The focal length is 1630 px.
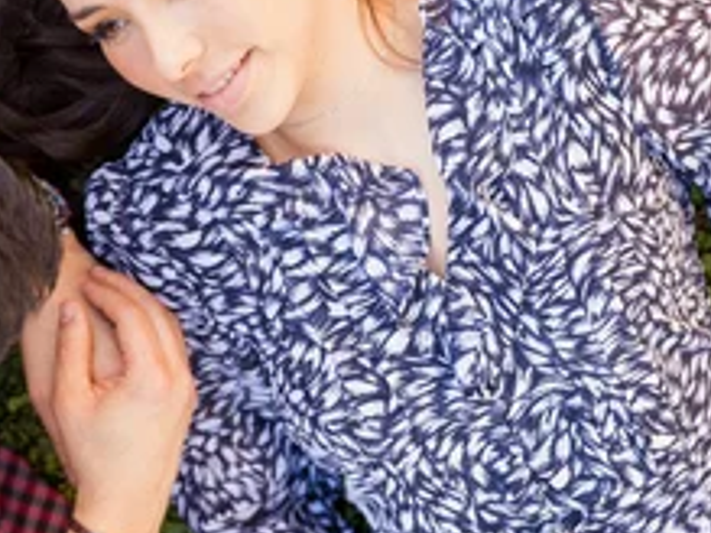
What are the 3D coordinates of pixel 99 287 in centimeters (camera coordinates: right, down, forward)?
(-51, 4, 323)

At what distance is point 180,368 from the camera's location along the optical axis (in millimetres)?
3160

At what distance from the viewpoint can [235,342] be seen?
10.6ft

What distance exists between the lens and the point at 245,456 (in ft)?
11.0

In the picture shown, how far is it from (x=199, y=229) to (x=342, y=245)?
0.97ft

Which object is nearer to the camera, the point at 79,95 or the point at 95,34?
the point at 95,34

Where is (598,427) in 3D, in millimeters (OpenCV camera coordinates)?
(469, 309, 3156)

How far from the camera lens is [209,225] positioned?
10.3 ft

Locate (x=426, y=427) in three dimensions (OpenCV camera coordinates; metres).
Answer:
(0.14, 0.31, 3.15)

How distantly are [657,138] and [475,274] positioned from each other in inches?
16.8

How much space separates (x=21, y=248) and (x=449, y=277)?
98 centimetres

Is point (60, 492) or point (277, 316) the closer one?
point (277, 316)

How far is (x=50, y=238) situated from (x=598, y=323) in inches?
44.2

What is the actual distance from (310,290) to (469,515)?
1.84 feet

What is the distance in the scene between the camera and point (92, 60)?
3.36 metres

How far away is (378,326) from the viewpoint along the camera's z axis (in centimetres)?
309

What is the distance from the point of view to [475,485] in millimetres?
3194

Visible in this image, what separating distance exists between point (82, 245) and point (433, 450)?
0.85m

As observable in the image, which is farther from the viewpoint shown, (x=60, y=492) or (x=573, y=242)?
(x=60, y=492)

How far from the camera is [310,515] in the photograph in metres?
3.49

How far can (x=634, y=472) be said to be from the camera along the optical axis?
3202 millimetres
